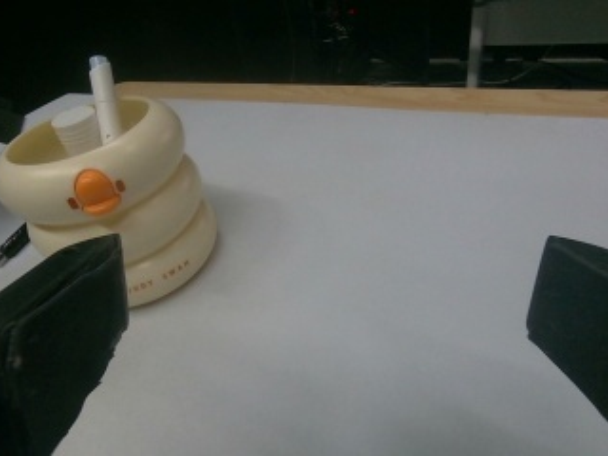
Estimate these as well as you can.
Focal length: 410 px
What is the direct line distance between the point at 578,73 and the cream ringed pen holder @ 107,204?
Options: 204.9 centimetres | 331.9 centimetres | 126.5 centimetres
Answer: 204.9 centimetres
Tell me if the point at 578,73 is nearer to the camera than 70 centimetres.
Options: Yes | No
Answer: No
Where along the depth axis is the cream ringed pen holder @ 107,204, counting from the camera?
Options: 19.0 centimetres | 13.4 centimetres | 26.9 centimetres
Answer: 19.0 centimetres
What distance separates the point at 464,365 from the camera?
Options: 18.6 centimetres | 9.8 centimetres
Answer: 18.6 centimetres
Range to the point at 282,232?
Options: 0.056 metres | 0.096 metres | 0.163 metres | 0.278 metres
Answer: 0.278 metres
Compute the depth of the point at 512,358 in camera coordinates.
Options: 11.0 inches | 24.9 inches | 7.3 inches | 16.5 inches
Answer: 7.3 inches
